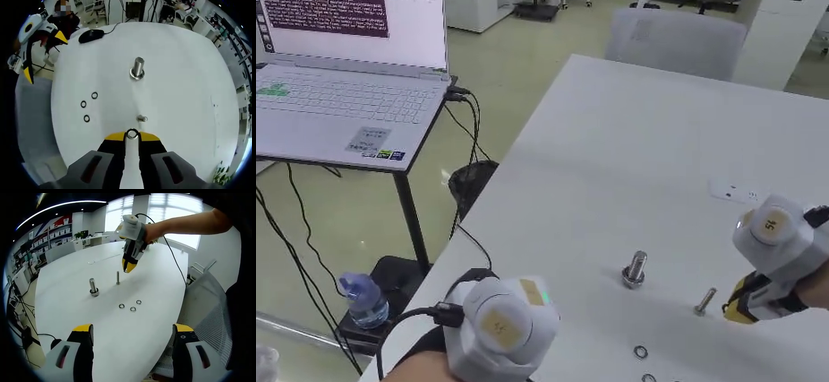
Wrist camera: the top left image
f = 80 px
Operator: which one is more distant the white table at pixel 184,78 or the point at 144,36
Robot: The point at 144,36.
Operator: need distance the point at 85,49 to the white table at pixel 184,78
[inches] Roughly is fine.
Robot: 14 in.
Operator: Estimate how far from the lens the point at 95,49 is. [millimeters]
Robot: 239 mm.
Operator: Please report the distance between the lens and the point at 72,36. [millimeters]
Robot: 292 mm.
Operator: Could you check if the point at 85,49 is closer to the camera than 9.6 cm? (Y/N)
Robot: N.
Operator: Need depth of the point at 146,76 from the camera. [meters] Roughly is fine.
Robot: 0.22 m.
